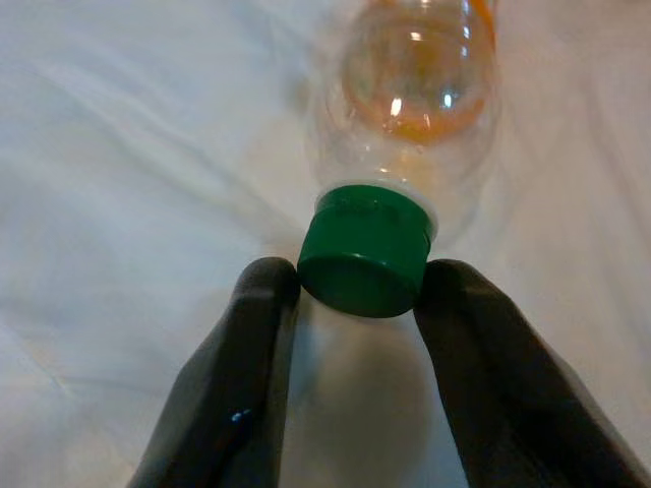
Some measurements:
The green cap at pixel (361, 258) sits 88 mm from the camera.
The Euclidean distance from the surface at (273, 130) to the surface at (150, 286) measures 70 mm.
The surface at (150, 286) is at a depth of 115 mm.
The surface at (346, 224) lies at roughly 93 mm from the camera.
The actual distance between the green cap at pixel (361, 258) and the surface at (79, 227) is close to 90 mm.
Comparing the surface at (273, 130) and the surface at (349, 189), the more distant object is the surface at (273, 130).
